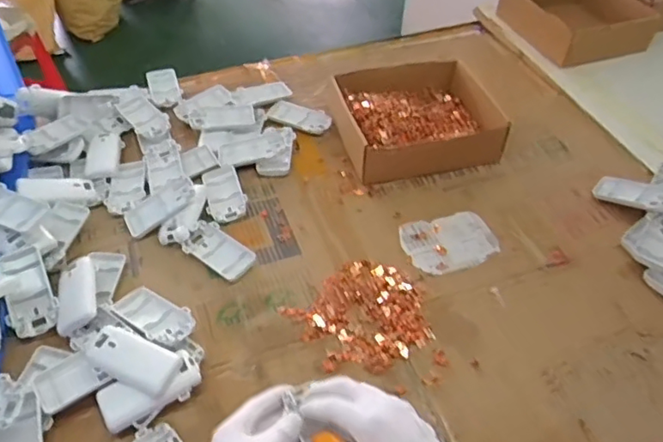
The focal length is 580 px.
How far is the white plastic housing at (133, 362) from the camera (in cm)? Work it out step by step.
Endpoints: (89, 339), (174, 379)
Physical size ≈ 9.4 cm
Size in pixels = √((174 − 89)² + (379 − 339)²) = 94 px
Distance from the camera = focal length × physical size ÷ size in pixels = 580 × 9.4 ÷ 94 = 58.0 cm
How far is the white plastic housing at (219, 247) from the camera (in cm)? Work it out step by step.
Endpoints: (193, 230), (248, 272)
Physical size ≈ 8.3 cm
Size in pixels = √((248 − 193)² + (272 − 230)²) = 69 px
Distance from the camera = focal length × physical size ÷ size in pixels = 580 × 8.3 ÷ 69 = 69.8 cm
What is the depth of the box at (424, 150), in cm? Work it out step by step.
Endpoints: (339, 133), (498, 106)
Physical size ≈ 23.7 cm
Size in pixels = √((498 − 339)² + (133 − 106)²) = 161 px
Distance from the camera = focal length × physical size ÷ size in pixels = 580 × 23.7 ÷ 161 = 85.4 cm
